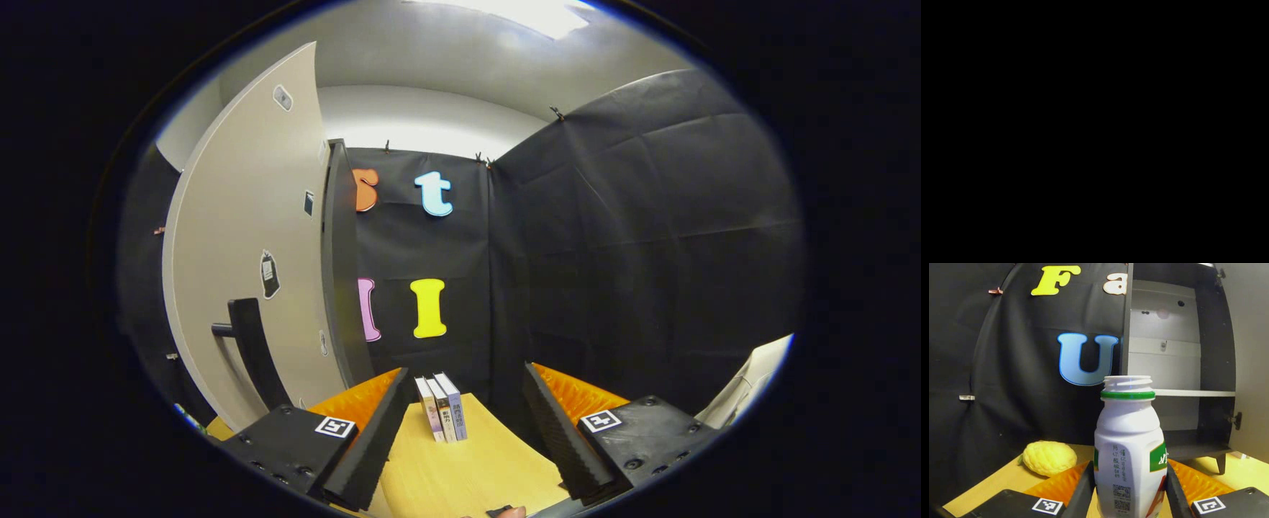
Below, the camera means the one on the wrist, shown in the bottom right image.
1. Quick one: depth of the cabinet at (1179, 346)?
Roughly 643 millimetres from the viewpoint.
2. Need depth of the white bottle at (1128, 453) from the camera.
Maybe 95 millimetres.
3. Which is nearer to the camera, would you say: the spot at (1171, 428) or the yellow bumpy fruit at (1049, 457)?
I'd say the yellow bumpy fruit at (1049, 457).
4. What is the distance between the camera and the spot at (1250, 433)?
Approximately 306 millimetres.
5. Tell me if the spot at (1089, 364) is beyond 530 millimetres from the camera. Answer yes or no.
Yes
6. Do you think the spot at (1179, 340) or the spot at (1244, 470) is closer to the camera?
That would be the spot at (1244, 470).
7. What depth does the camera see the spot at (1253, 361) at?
It's about 307 millimetres away.
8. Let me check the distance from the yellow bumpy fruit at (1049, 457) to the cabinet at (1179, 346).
I'd say 689 millimetres.
